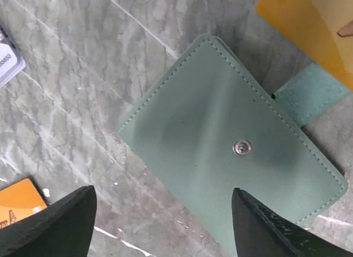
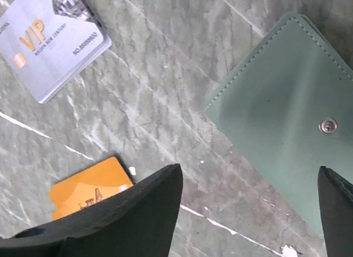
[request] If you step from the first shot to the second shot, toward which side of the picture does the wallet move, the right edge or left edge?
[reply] Right edge
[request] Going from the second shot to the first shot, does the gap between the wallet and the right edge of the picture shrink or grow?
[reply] Grow
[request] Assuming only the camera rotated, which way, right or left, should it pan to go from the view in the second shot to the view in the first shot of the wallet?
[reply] Right
